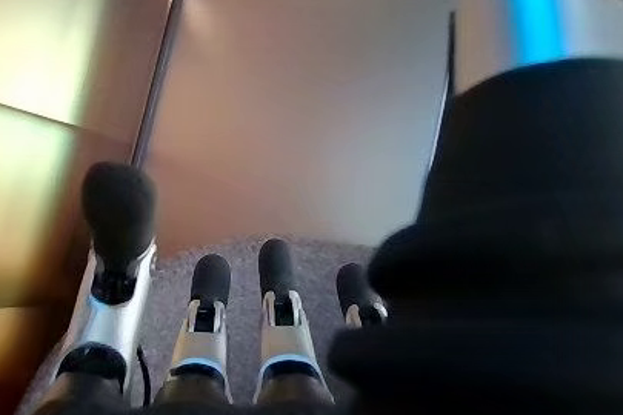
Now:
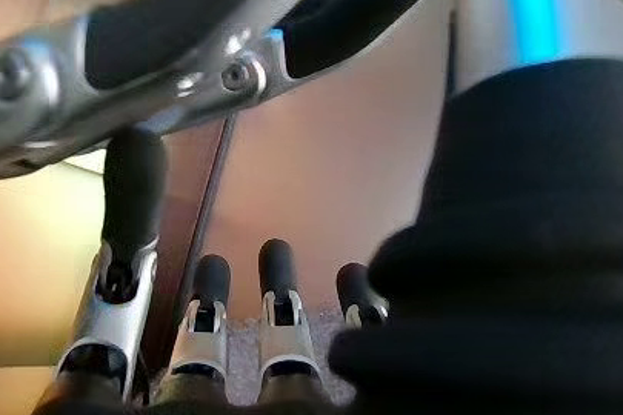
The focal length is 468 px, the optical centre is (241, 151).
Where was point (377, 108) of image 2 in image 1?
[313, 39]
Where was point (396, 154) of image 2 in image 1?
[330, 86]
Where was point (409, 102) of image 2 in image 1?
[344, 32]
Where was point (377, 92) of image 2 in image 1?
[313, 23]
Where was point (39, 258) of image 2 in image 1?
out of view
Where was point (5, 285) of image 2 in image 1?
out of view
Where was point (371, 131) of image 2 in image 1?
[306, 62]
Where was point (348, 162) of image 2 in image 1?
[284, 94]
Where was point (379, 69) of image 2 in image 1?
out of view
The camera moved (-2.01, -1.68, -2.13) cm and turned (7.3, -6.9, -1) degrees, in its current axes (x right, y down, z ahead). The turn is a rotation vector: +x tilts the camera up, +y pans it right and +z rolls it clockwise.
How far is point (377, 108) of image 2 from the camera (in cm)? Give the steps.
Match in image 1: (313, 39)
Lens distortion: small
Corrected for the turn = (313, 39) rotated by (-7.3, 6.9, 1) degrees = (371, 100)
Parallax in y = 100 - 108 = -8 px, too small to triangulate
Depth ~ 112.8 cm
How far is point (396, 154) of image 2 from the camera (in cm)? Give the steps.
Match in image 1: (330, 86)
Lens distortion: small
Corrected for the turn = (330, 86) rotated by (-7.3, 6.9, 1) degrees = (390, 147)
Parallax in y = 147 - 154 = -7 px, too small to triangulate
Depth ~ 107.9 cm
